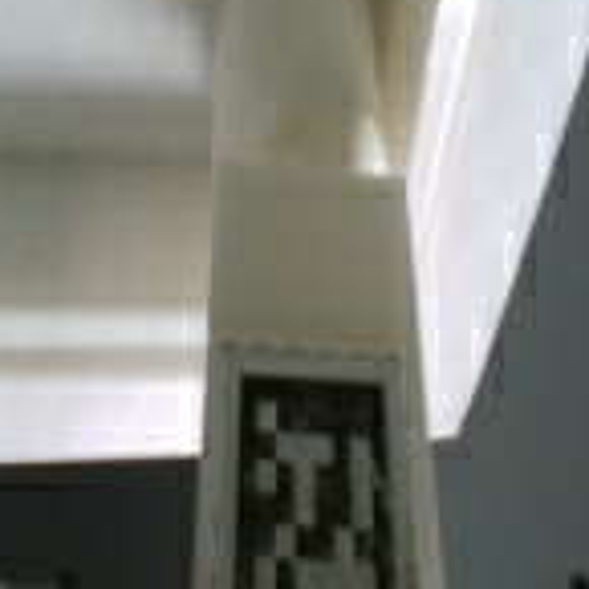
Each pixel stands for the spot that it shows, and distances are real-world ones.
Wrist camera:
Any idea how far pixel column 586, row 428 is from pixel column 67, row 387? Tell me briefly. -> Roughly 170 mm.
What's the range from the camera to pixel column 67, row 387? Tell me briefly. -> Around 144 mm.
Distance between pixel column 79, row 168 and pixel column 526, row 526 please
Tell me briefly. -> Best guess: 187 mm.
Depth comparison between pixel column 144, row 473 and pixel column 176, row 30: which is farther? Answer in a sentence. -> The more distant is pixel column 144, row 473.
